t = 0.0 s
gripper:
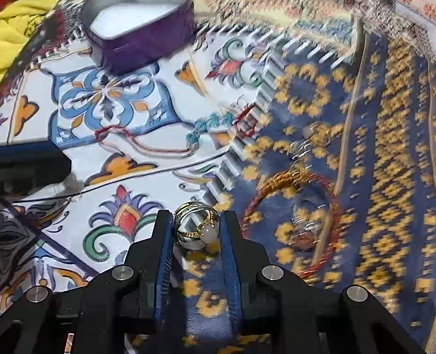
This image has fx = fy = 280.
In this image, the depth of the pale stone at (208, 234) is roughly 0.134 metres.
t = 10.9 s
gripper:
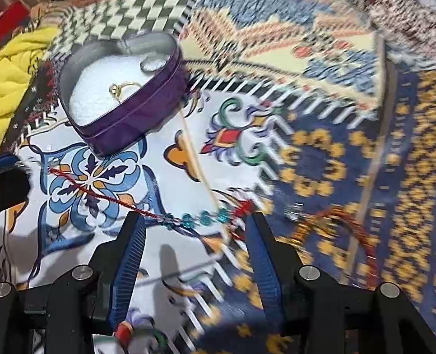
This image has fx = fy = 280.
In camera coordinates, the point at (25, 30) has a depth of 0.669 metres.
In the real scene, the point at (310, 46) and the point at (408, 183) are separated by 0.119 metres, point to point.
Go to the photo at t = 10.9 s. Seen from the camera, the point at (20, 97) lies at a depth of 0.377 metres.
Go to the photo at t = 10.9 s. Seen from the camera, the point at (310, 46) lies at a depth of 0.185 metres.
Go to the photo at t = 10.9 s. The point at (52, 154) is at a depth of 0.188 metres.
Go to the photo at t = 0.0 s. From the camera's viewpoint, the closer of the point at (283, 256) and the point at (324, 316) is the point at (324, 316).
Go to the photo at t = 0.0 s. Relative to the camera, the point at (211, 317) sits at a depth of 0.121 metres.
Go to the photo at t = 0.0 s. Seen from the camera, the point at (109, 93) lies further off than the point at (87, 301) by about 0.113 metres.
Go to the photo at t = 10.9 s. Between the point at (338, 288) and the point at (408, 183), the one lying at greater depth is the point at (408, 183).
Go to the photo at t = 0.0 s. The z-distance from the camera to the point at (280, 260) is 0.138 metres.
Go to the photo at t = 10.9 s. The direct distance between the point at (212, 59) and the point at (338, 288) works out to 0.181 metres.
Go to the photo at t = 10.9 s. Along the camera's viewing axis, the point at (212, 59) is 0.200 metres out.
